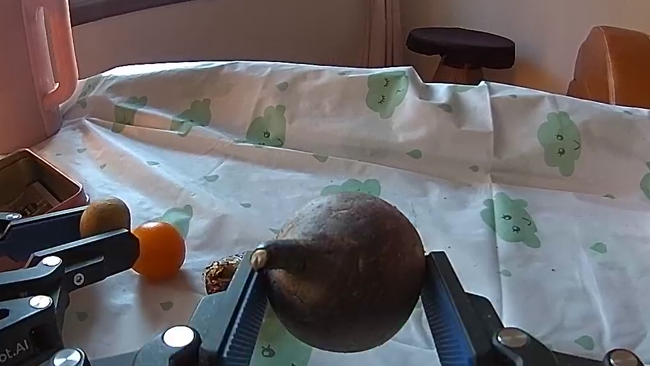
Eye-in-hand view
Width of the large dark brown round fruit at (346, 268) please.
Approx. 4.4 centimetres

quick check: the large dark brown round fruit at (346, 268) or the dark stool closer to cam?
The large dark brown round fruit

